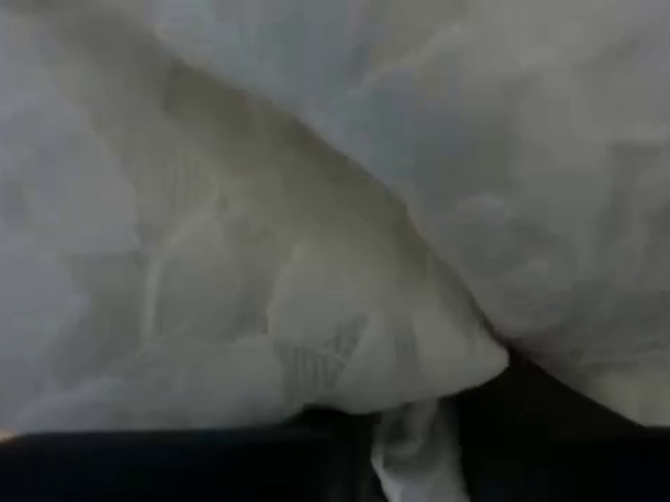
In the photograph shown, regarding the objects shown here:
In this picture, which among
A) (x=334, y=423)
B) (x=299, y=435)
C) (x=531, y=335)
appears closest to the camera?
(x=299, y=435)

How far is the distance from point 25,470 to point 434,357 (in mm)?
51

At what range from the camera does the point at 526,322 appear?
0.078m

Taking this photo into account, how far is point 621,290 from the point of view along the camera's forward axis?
0.076 m

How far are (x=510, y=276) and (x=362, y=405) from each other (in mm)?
35

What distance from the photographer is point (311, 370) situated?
0.228 ft

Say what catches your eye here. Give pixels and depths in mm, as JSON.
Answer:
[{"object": "white cloth", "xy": [412, 439], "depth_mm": 80}]

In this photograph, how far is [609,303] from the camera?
0.252 feet

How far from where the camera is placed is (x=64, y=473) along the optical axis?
0.037 meters

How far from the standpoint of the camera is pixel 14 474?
37mm

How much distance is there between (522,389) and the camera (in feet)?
0.214

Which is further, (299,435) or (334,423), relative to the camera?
(334,423)

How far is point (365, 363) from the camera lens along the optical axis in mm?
68

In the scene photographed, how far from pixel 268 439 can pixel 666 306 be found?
0.078 metres

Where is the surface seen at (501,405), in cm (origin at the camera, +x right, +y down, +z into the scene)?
(2.4, 2.2, 6.4)

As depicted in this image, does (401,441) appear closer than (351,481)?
No

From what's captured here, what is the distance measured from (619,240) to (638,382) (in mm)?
30

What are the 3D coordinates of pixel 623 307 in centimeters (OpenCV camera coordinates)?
(5.2, 1.0, 7.7)
